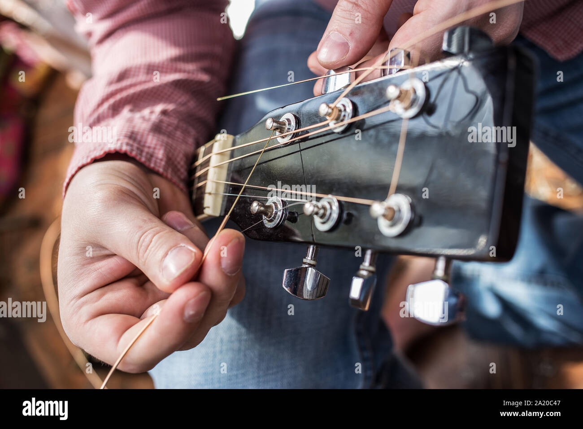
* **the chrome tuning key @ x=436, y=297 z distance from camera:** 21.1 cm.
